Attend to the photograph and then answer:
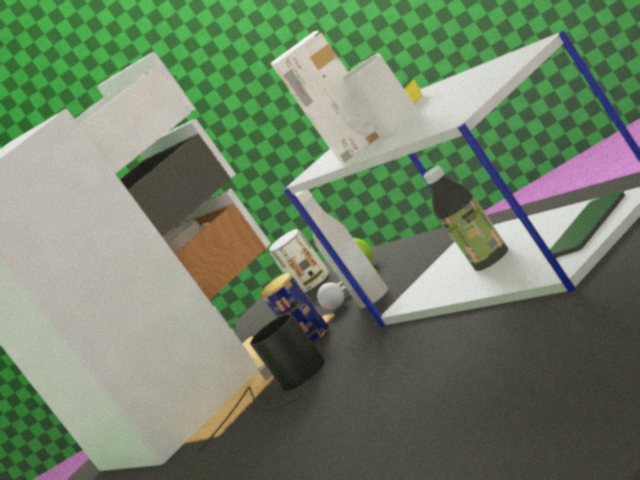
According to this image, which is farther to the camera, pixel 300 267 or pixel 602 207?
pixel 300 267

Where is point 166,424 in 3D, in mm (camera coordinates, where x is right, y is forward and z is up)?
(-263, 2550, -317)

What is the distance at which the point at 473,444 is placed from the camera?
5.958 feet

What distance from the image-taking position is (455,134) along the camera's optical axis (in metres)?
2.022

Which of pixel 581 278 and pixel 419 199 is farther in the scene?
pixel 419 199

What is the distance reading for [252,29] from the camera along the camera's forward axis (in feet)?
18.112

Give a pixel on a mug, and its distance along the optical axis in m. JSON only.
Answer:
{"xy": [287, 352], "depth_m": 2.433}

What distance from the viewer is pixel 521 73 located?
207.3 centimetres

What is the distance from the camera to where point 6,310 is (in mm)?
2566

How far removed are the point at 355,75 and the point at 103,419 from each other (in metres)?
0.800

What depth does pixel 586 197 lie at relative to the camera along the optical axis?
2.375 m

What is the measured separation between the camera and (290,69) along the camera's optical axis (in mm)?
2239

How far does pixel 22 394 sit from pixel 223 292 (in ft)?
3.302

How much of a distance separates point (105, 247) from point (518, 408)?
0.963 metres

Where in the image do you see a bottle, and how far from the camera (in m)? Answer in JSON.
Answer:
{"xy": [345, 251], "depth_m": 2.576}

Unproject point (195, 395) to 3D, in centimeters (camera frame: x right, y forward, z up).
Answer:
(-21.7, 259.0, -27.1)

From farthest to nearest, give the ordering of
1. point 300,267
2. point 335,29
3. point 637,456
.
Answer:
point 335,29 → point 300,267 → point 637,456

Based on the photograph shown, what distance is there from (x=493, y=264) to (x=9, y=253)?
2.601 ft

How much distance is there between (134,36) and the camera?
559.5 centimetres
